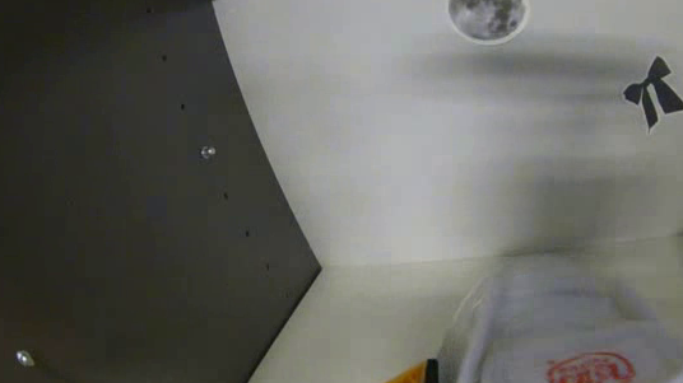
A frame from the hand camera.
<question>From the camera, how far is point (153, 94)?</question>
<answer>About 0.186 meters.</answer>
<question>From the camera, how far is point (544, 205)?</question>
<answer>About 0.242 meters.</answer>
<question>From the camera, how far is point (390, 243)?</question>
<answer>About 0.298 meters.</answer>
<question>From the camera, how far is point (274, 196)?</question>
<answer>About 0.281 meters.</answer>
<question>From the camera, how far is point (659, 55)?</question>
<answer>About 0.159 meters.</answer>
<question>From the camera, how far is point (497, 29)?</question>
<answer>About 0.181 meters.</answer>
